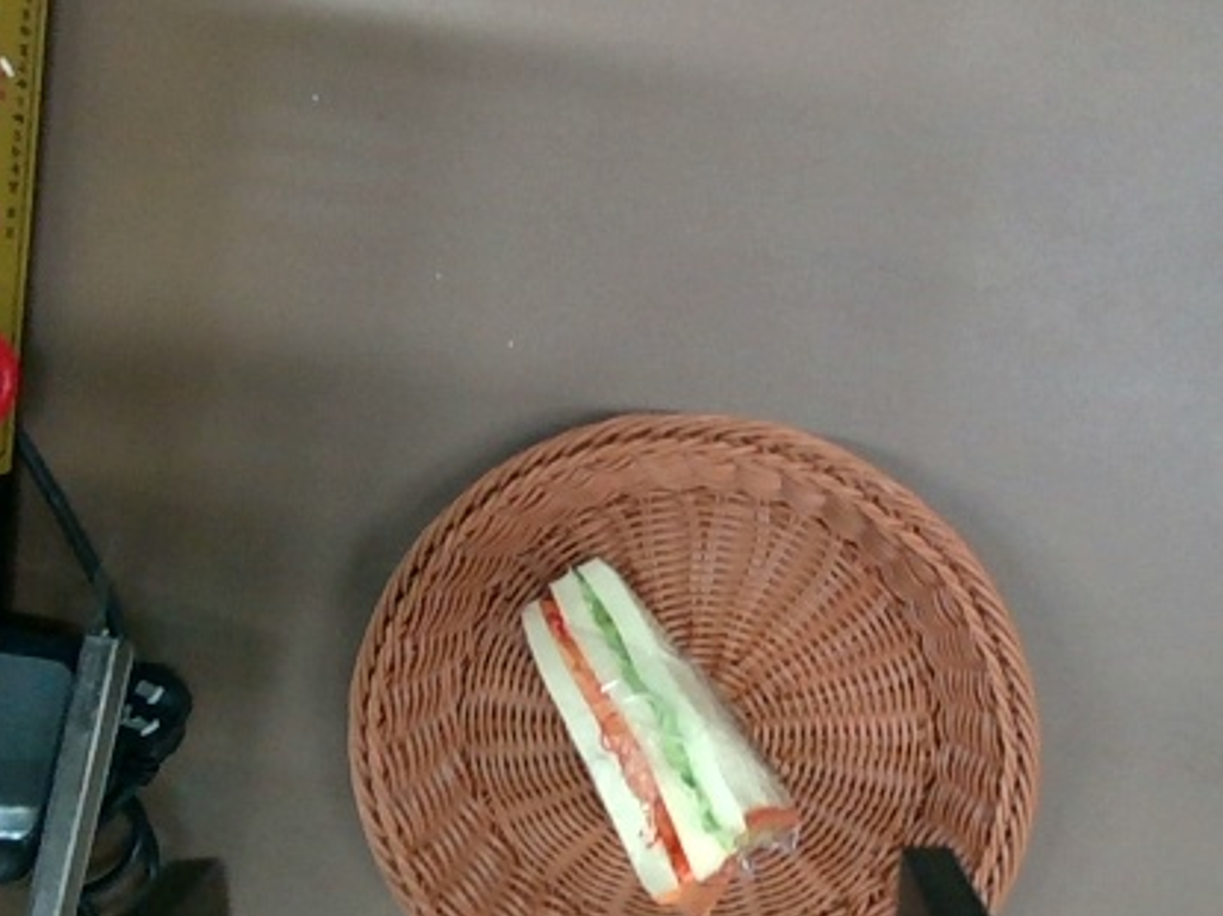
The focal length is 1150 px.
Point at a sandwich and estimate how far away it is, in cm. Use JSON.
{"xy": [655, 734], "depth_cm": 43.9}
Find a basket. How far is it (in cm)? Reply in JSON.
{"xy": [920, 617], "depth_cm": 50.4}
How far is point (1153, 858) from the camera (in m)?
0.536
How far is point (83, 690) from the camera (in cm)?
47.1
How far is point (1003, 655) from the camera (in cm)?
46.9
